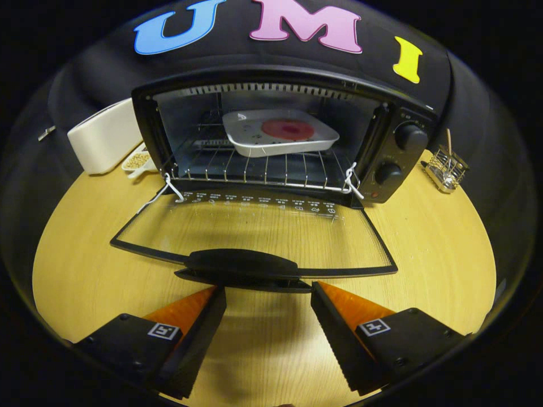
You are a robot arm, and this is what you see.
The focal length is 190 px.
- Estimate how far from the lens the oven at (383, 113) is. Give it in m.
- 0.141 meters.
- distance from camera to point (345, 124)? Give it in m.
- 0.236 meters.
- Can you tell how far the white plate at (278, 135) is from the camera? Give it in m.
- 0.244 meters.
- What's the camera's distance to point (116, 222)? Give it in m.
- 0.212 meters.
- What distance is point (141, 223) from the camera at? Give it in m.
- 0.215 meters.
- I'm checking: point (230, 165) further than 0.42 meters from the camera? Return a boolean.
- False
- Compute the depth of point (261, 242) in camera coordinates. Give it in m.
- 0.211 meters.
- Depth of point (270, 186) from the viewer? Give it in m.
- 0.220 meters.
